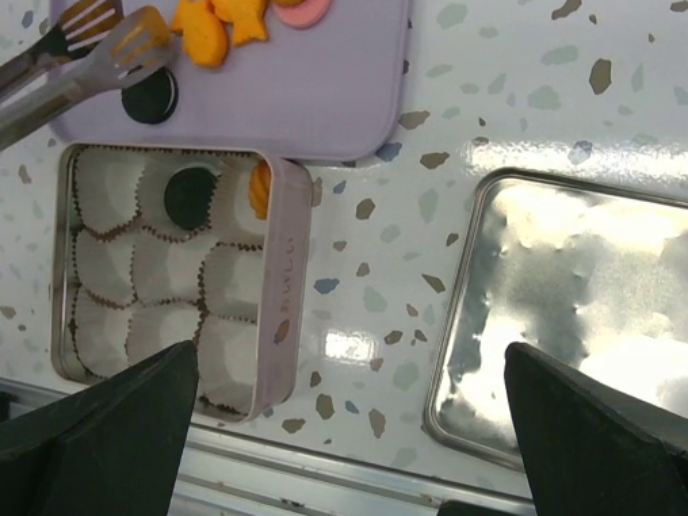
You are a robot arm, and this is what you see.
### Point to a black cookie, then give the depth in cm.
(190, 195), 40.0 cm

